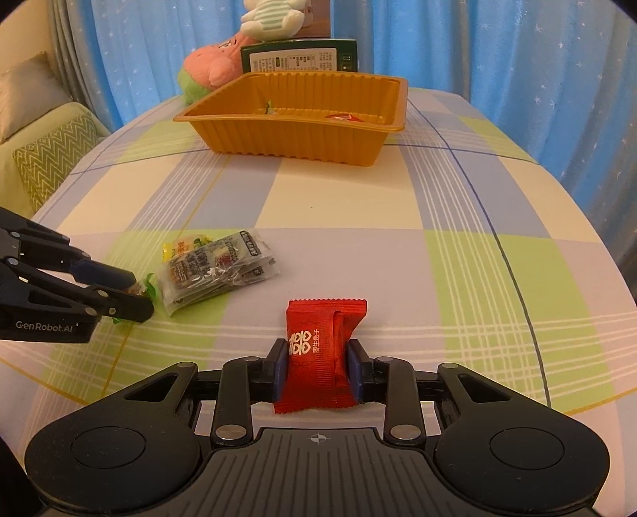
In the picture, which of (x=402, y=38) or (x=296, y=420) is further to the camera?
(x=402, y=38)

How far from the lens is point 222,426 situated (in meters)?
0.059

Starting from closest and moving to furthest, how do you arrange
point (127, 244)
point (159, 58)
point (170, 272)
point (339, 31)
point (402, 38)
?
point (170, 272) → point (127, 244) → point (339, 31) → point (402, 38) → point (159, 58)

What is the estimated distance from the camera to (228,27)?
25.46 inches

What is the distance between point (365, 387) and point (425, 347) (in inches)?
3.68

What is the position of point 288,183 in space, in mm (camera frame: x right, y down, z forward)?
(-32, -95, 298)

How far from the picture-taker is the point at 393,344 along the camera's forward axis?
17.5cm

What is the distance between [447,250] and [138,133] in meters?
0.581

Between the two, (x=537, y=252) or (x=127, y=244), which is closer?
(x=537, y=252)

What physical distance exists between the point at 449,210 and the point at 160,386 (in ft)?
0.895

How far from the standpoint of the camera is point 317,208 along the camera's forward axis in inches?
10.56

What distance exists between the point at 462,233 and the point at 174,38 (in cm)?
113.5

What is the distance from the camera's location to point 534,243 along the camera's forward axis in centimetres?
23.1

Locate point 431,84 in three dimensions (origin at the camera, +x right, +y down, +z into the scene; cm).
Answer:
(31.3, -53.1, 65.9)

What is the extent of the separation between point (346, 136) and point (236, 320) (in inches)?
8.30

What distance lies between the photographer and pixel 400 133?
384 millimetres

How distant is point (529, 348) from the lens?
16.3 centimetres

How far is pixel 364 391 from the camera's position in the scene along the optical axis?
94 millimetres

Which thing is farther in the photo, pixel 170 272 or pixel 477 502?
pixel 170 272

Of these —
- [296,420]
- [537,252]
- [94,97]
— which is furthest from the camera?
[94,97]

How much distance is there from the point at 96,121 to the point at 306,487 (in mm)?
1660

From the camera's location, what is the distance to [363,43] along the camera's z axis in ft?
1.877

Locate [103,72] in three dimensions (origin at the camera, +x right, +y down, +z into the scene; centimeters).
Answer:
(-99.0, -93.1, 84.9)
